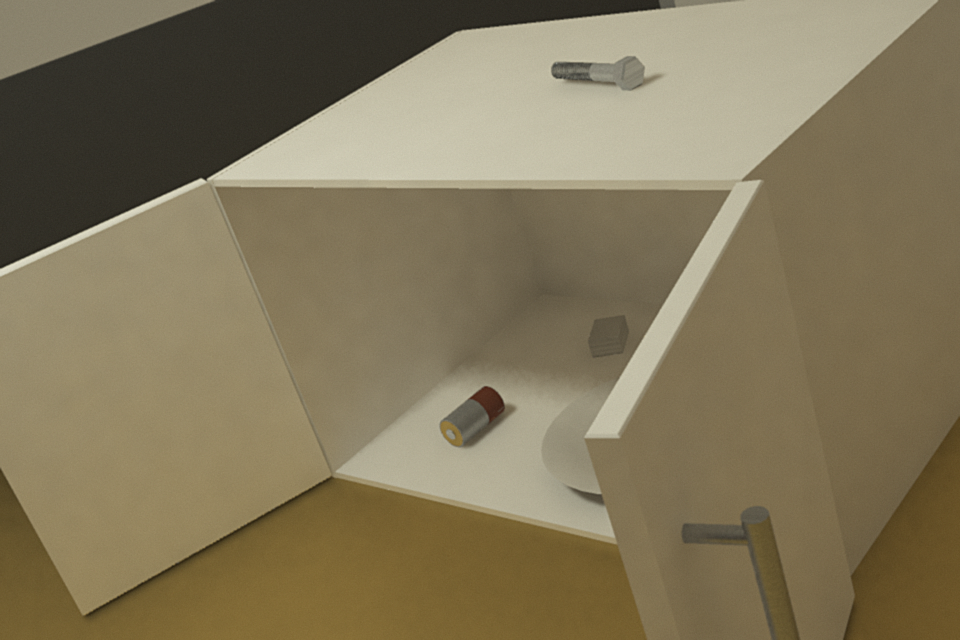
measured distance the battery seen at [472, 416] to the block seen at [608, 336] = 0.139 meters
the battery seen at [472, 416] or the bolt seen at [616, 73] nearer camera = The bolt
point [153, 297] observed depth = 0.907 meters
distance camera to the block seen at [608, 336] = 1.039 meters
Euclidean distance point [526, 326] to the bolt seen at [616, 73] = 0.388 meters
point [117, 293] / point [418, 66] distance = 0.305 meters
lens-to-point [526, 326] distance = 1.140 meters
